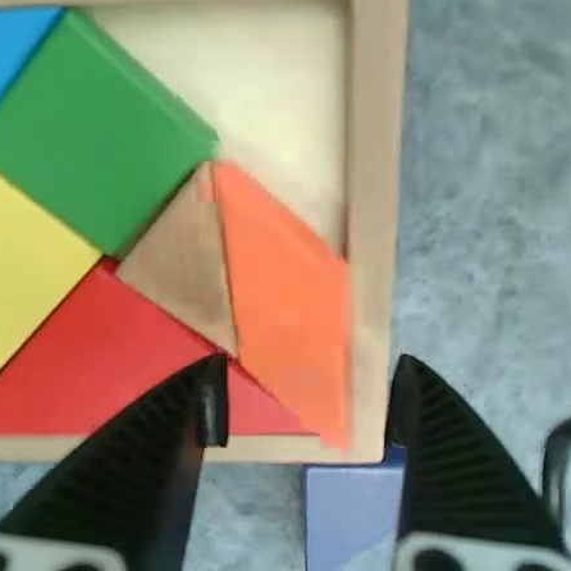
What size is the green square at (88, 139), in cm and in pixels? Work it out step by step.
Real span ≈ 3.5 cm
Endpoints: (36, 201), (147, 72)
Span in pixels = √((147 - 36)² + (201 - 72)²) = 170 px
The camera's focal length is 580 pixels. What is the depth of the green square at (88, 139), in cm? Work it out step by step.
Distance = focal length × real span / span in pixels = 580 × 3.5 / 170 = 11.9 cm
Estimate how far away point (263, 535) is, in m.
0.174
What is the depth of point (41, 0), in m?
0.104
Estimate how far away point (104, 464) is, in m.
0.091
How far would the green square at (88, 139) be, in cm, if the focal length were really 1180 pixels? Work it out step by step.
Distance = focal length × real span / span in pixels = 1180 × 3.5 / 170 = 24.3 cm
